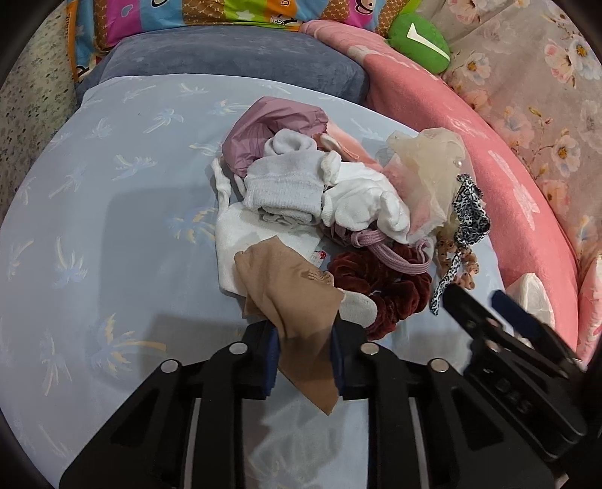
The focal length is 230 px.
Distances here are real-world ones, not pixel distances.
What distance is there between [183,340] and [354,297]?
10.4 cm

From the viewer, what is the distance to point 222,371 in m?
0.063

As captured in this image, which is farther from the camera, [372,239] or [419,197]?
[419,197]

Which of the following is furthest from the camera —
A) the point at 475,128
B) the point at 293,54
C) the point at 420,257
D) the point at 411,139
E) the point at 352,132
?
the point at 475,128

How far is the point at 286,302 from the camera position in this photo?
0.101m

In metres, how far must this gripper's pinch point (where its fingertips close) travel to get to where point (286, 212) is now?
0.057

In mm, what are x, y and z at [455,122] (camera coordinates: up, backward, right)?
(279, -389, 337)

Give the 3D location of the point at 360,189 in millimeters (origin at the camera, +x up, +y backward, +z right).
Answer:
(38, -152, 37)

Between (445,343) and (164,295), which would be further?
(445,343)

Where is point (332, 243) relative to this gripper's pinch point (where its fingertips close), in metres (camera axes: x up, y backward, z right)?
(0.037, -0.047, 0.020)

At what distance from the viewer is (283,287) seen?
104mm

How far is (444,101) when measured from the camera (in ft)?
1.520

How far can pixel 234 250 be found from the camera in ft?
0.463

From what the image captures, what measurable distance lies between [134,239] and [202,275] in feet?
0.198

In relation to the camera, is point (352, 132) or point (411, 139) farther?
point (352, 132)

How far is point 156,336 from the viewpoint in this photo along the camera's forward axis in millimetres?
111

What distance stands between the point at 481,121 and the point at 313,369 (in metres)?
1.047

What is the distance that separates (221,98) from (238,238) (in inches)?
8.22

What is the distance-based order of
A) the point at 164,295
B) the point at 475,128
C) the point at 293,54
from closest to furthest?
the point at 164,295 → the point at 293,54 → the point at 475,128

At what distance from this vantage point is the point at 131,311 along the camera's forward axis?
0.363 ft

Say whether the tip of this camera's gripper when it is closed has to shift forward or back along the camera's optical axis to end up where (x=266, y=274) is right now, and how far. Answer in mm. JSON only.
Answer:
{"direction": "back", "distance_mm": 23}

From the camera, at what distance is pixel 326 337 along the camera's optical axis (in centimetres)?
9.9

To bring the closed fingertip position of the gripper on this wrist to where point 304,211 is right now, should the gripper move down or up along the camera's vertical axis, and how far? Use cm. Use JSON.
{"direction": "up", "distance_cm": 5.6}

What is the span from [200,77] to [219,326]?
0.344 meters

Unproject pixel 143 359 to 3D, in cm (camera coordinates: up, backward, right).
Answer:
(-6.8, -10.1, -9.7)

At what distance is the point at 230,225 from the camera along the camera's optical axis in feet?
0.482

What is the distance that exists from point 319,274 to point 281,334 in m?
0.035
